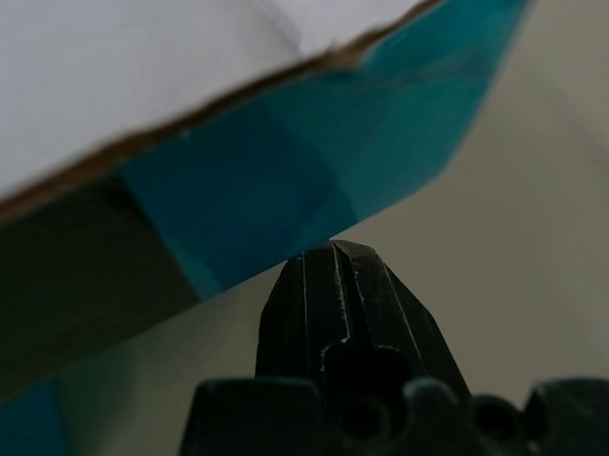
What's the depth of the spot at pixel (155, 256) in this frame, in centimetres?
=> 7.4 centimetres
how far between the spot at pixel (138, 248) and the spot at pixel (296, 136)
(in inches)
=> 1.3 inches
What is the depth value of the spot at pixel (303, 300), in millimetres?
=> 70 millimetres
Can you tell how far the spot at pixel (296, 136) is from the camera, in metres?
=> 0.069 metres
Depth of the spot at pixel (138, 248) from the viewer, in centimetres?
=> 7.0 centimetres
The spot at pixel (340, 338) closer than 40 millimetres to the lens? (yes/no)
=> no
